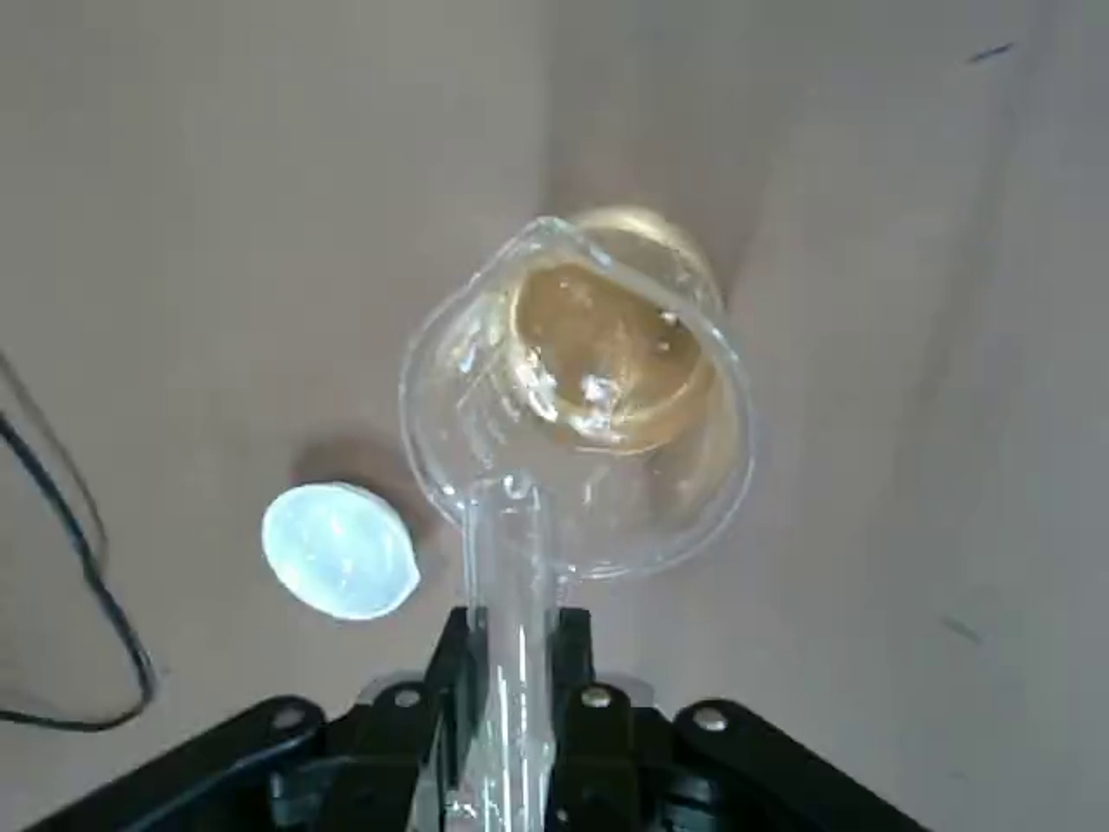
### Could you tell me whether the small white dish near (337, 545) would fit into a gap 120 mm wide? (yes/no)
yes

### Can you tell how far the small white dish near (337, 545) is from the camera? Tell me briefly.
278 mm or so.

